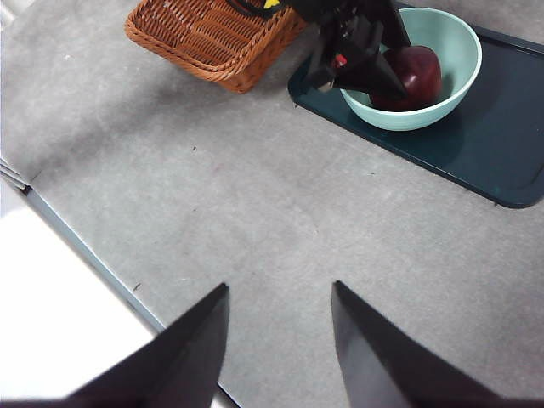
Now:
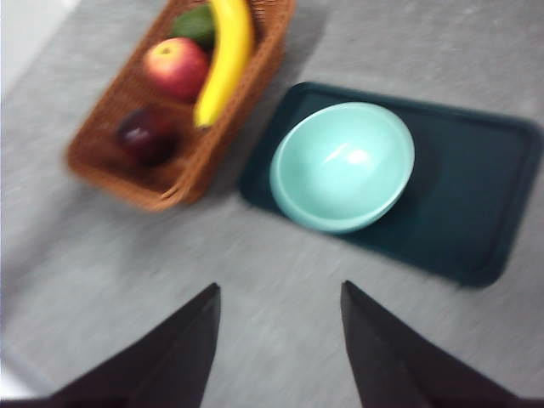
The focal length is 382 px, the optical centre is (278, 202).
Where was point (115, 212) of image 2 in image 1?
[161, 90]
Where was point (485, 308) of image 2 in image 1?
[517, 226]
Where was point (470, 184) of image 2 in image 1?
[528, 113]
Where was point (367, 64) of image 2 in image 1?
out of view
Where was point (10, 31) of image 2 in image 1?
out of view
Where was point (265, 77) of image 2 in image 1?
out of view
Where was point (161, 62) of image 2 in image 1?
out of view
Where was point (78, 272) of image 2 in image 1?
[116, 138]
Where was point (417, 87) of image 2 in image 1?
[492, 19]
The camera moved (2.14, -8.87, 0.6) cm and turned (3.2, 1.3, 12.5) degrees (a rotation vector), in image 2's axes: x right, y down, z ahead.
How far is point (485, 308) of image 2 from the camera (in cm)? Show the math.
Same point in image 1: (517, 226)
Lens distortion: small
With the camera's turn undone = (517, 226) rotated by (-3.2, -1.3, -12.5) degrees = (507, 196)
Disparity in y = 196 − 308 = -112 px
Pixels from centre = 196 − 202 = -6 px
Depth = (focal length × move down − pixels from centre × move ahead) ÷ disparity = (382 × (-8.87) − (-6) × 0.6) ÷ (-112) = (-3388.34 − (-3.6)) ÷ (-112) = -3384.74 ÷ (-112) = 30.2 cm
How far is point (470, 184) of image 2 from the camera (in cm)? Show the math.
Same point in image 1: (528, 113)
Lens distortion: small
With the camera's turn undone = (528, 113) rotated by (-3.2, -1.3, -12.5) degrees = (490, 87)
Disparity in y = 87 − 184 = -97 px
Pixels from centre = 87 − 202 = -115 px
Depth = (focal length × move down − pixels from centre × move ahead) ÷ disparity = (382 × (-8.87) − (-115) × 0.6) ÷ (-97) = (-3388.34 − (-69)) ÷ (-97) = -3319.34 ÷ (-97) = 34.2 cm
